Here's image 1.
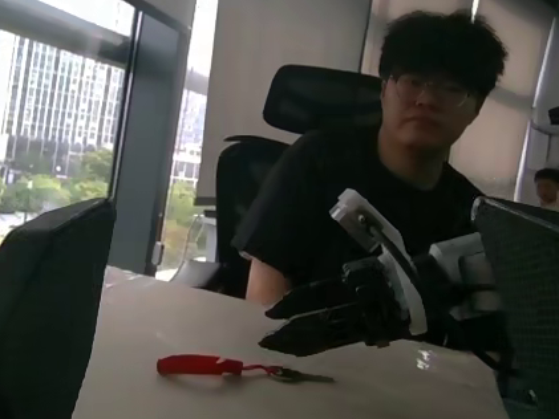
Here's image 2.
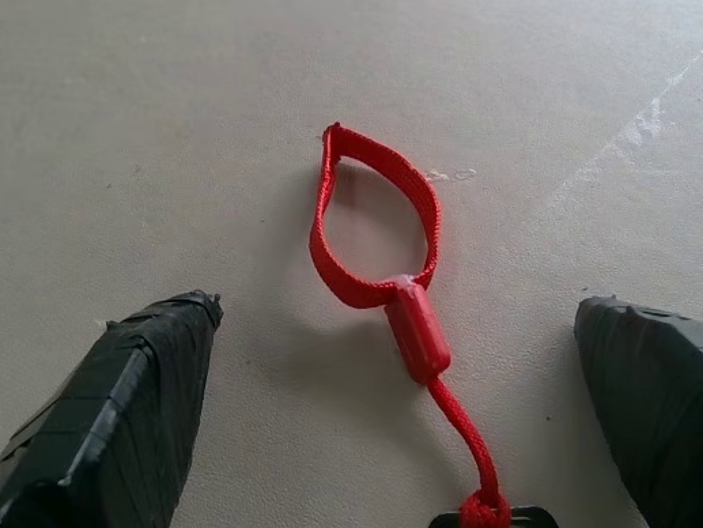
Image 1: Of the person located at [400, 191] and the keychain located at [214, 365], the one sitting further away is the person.
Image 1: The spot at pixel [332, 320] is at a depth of 36.6 cm.
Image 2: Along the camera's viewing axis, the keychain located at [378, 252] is 11.7 cm out.
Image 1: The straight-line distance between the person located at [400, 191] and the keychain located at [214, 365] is 58.6 cm.
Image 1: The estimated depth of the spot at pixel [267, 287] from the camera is 87.2 cm.
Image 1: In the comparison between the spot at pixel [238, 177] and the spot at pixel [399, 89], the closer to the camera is the spot at pixel [399, 89].
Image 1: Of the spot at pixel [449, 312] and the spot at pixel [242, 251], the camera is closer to the spot at pixel [449, 312].
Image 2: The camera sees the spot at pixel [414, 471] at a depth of 9.2 cm.
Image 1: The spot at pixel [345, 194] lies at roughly 38.7 cm from the camera.
